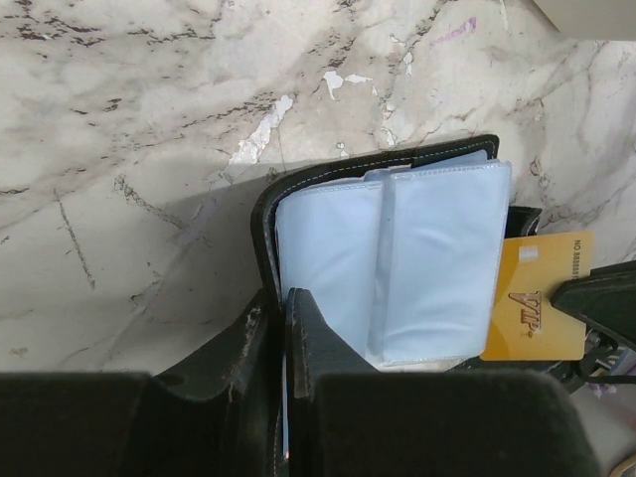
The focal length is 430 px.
The estimated depth of the surface at x=265, y=255 from the camera is 143 mm.
The surface at x=5, y=267 and the surface at x=527, y=208 sit about 230 mm from each other.
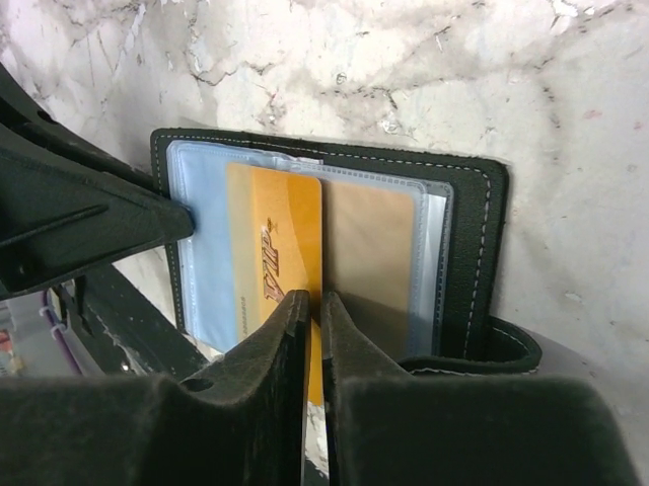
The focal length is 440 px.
The estimated depth of the surface at x=542, y=108 from the camera is 98 mm.
The surface at x=542, y=108 and the surface at x=591, y=102 sit about 10 mm from each other.
